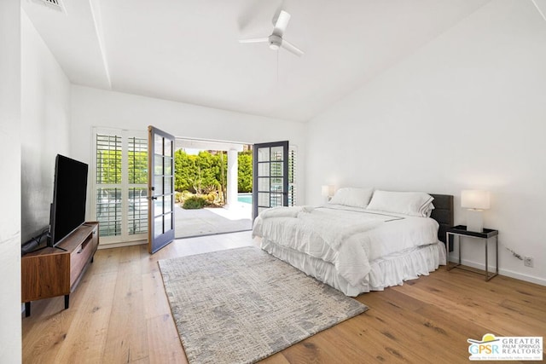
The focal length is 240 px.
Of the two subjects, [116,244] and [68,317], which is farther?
[116,244]

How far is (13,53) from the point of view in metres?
0.94

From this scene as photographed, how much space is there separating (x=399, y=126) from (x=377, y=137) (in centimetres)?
45

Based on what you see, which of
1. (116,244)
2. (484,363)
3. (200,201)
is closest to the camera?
(484,363)

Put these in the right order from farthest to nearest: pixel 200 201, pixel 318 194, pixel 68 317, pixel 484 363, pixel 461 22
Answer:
pixel 200 201, pixel 318 194, pixel 461 22, pixel 68 317, pixel 484 363

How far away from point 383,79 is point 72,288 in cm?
536

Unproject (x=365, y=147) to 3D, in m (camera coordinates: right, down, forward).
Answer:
(1.85, -0.70, 4.80)

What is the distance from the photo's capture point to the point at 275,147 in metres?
5.36

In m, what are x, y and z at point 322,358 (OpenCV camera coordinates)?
(0.34, 1.19, 1.62)

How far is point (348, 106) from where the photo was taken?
5.16m

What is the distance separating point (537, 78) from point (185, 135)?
523 centimetres

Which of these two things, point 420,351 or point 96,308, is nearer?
point 420,351

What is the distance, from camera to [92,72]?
11.5 ft

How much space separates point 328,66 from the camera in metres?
4.18

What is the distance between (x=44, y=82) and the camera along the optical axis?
9.04 ft

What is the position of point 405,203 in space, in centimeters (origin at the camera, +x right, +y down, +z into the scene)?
(200, 32, 361)

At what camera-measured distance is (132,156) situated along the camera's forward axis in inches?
170

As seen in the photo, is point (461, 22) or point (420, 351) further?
point (461, 22)

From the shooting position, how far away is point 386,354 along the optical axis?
1.65m

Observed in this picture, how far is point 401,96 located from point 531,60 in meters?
1.58

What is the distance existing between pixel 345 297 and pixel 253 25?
133 inches

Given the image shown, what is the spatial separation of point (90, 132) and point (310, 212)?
3838 mm

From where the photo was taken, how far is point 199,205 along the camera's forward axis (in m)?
9.37
